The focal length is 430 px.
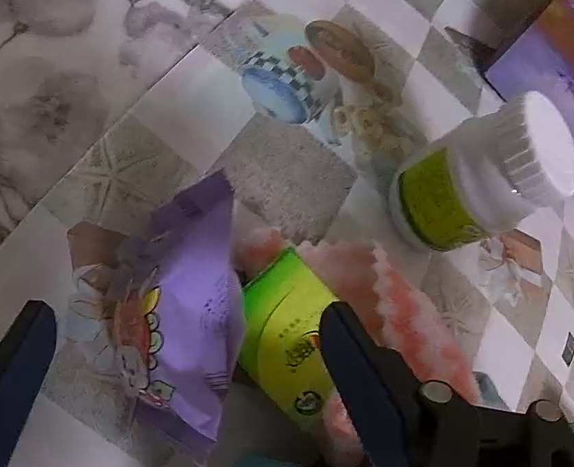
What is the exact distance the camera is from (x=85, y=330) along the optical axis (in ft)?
0.52

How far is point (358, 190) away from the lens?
235 mm

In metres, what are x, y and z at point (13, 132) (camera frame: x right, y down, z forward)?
(-0.125, -0.046, 0.162)

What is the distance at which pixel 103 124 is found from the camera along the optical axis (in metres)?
0.18

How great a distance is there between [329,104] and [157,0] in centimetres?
12.0

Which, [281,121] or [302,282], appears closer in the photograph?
[302,282]

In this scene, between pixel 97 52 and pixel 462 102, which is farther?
pixel 462 102

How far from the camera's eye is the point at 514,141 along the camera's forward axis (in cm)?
15.9

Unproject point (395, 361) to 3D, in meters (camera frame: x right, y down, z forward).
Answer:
(0.025, 0.029, 0.091)

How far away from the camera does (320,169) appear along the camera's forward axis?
0.747 ft

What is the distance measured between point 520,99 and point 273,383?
0.16 m

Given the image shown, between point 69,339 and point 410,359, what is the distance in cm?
13.9

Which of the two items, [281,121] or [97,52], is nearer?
[97,52]

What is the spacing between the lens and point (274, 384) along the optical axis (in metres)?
0.17

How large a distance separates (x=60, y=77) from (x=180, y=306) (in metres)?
0.14

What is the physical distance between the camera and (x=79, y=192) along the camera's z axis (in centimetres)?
17.0

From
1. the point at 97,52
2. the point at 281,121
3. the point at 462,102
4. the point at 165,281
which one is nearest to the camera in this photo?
the point at 165,281

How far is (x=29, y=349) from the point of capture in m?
0.08

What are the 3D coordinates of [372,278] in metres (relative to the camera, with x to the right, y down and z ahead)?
(0.039, 0.020, 0.187)

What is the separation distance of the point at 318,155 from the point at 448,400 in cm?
16.9

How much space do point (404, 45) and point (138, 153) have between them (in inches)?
8.68

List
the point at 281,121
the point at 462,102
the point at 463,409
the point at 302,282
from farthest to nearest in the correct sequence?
1. the point at 462,102
2. the point at 281,121
3. the point at 302,282
4. the point at 463,409

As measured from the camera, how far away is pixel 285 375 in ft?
0.54
